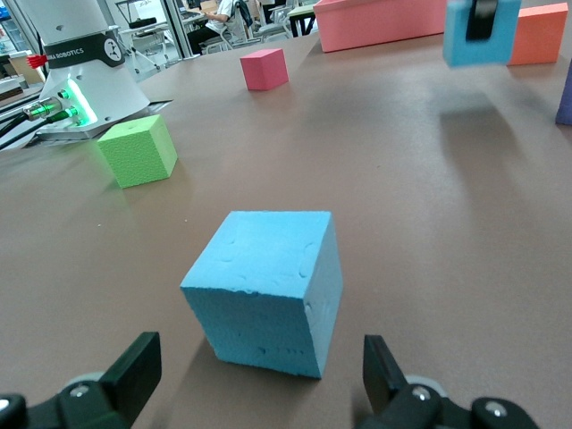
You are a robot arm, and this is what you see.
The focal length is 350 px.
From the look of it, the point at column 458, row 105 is 423 millimeters from the camera.
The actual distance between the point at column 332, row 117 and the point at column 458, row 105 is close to 157 millimeters.
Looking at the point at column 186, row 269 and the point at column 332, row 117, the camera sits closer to the point at column 186, row 269.
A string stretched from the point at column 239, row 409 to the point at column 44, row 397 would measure 118 millimeters.
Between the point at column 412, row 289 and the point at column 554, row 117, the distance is 281 millimeters.
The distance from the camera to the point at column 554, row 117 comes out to 348 millimeters.
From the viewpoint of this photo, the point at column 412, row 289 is 207 millimeters away.
